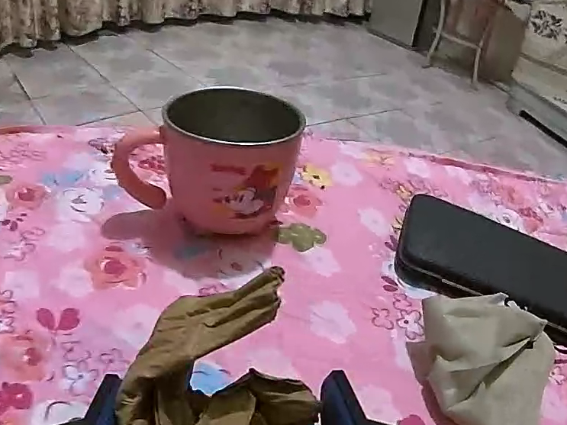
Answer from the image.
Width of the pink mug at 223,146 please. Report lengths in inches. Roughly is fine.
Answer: 3
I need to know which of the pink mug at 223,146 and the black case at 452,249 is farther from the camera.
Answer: black case
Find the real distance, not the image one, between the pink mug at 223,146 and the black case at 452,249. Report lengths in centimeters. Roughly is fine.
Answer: 16
